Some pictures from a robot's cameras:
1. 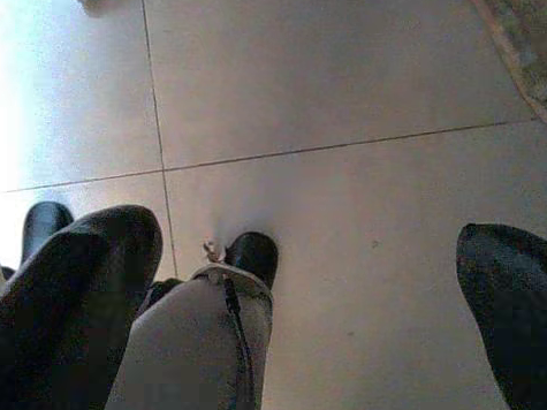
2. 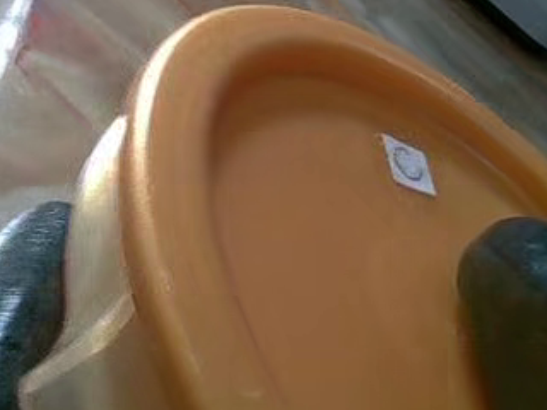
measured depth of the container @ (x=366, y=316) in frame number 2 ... 10.0 cm
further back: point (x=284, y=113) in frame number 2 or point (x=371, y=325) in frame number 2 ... point (x=284, y=113) in frame number 2
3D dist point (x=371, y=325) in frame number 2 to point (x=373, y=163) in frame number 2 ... 4.0 cm
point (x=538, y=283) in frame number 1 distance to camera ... 7.4 cm
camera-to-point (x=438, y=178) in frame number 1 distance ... 64.2 cm
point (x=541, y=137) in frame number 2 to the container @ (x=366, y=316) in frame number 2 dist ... 33.3 cm
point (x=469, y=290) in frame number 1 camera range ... 9.7 cm
